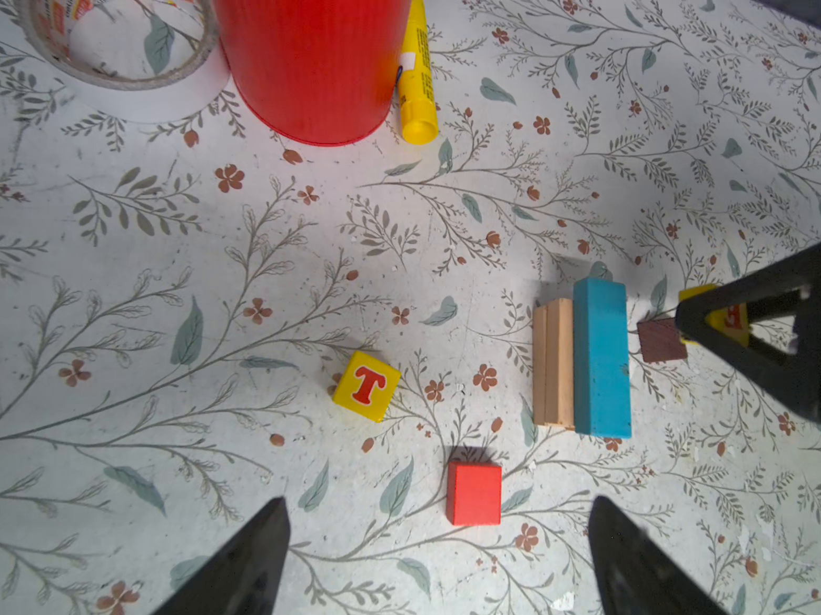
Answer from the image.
Does the right half of the photo contain less or more of the brown block at (664, 347) than the left half? -> more
Explaining to a person looking back at the camera: is the brown block at (664, 347) on their right or left relative to the yellow cube at (369, 382)? -> left
